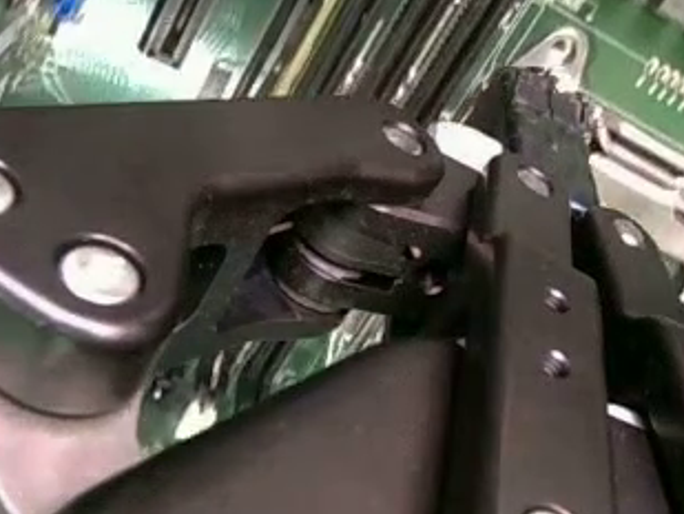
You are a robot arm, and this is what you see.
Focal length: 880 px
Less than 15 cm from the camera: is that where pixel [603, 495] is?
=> yes
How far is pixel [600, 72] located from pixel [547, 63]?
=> approximately 1.1 cm
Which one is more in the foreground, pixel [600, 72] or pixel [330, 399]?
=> pixel [330, 399]
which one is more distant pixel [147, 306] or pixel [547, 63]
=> pixel [547, 63]
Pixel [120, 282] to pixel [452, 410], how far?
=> approximately 3.2 cm
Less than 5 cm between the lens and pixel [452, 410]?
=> no
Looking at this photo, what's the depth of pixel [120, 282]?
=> approximately 7.3 cm
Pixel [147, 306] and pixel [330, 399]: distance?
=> approximately 1.8 cm
